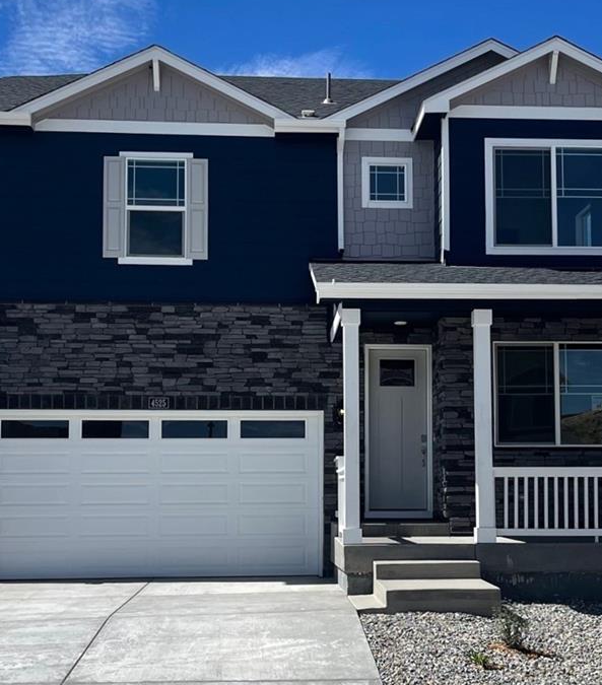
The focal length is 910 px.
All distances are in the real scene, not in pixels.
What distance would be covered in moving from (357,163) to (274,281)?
220 centimetres

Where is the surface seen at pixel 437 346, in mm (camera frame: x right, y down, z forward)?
(1856, 56, 12382)

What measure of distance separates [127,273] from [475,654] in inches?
301

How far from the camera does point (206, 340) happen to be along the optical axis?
12.7m

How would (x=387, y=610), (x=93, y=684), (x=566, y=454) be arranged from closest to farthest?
(x=93, y=684)
(x=387, y=610)
(x=566, y=454)

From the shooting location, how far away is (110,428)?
12.6 m

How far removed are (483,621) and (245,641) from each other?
2363 millimetres

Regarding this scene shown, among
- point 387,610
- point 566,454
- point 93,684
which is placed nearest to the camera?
point 93,684

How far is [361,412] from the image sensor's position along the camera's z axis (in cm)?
1270

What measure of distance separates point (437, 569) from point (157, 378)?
15.8 feet

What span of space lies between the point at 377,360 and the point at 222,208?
10.0ft

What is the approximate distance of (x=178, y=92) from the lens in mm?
13292

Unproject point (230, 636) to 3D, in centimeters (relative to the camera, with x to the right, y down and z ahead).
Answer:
(-64, 269, 829)

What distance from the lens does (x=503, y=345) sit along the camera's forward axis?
1238cm

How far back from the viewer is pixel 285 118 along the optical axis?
42.6 feet

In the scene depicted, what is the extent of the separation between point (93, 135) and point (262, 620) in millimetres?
7428

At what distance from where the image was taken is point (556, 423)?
1225 cm

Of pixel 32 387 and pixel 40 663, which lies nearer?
pixel 40 663

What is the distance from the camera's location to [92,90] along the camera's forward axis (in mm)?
13117

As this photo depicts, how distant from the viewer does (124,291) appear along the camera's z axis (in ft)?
42.2

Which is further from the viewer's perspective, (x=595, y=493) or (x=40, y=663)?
(x=595, y=493)

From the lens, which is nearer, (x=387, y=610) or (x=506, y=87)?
(x=387, y=610)

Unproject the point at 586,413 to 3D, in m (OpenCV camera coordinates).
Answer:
(3.90, 0.97, 12.25)
